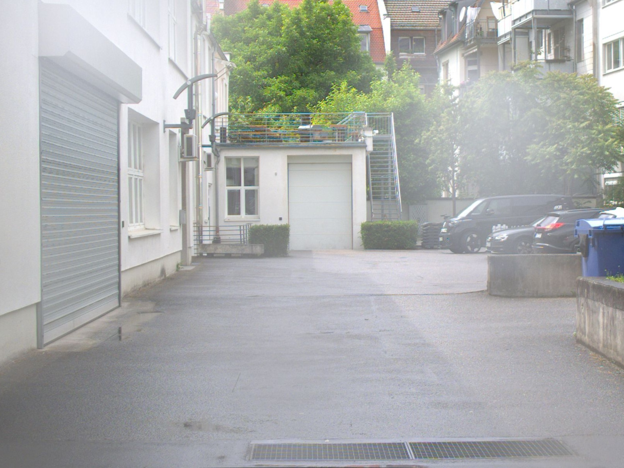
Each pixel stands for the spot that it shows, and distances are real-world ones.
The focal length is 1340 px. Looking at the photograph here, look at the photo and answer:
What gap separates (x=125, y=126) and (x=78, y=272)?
4694 mm

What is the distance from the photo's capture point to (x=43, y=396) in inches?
460

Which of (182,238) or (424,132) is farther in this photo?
(424,132)

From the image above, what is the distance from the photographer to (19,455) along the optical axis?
9.02m

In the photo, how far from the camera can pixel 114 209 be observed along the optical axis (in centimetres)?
1922

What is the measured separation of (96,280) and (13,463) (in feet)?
30.4

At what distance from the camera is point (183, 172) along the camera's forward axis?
30.2 m

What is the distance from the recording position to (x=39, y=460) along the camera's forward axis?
8.85m

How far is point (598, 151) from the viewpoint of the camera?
53905 mm

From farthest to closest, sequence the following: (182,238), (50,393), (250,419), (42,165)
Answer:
(182,238) > (42,165) > (50,393) > (250,419)

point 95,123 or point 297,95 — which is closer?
point 95,123

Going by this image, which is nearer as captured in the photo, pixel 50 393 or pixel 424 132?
pixel 50 393

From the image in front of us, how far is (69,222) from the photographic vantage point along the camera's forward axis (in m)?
15.7

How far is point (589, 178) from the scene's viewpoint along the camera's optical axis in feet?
204

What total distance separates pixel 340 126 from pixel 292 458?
1818 inches

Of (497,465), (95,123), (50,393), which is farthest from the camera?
(95,123)

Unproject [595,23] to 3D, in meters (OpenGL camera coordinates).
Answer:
(13.63, 10.05, -64.24)

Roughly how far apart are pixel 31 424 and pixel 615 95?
4847 cm

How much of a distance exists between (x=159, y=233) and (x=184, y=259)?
4.24 metres

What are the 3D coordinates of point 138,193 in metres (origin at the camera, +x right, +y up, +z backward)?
(-2.82, 0.66, -21.74)

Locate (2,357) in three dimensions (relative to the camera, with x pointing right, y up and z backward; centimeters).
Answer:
(-290, -115, -1252)

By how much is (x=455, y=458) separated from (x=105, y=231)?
10.5 meters

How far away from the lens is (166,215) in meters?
26.8
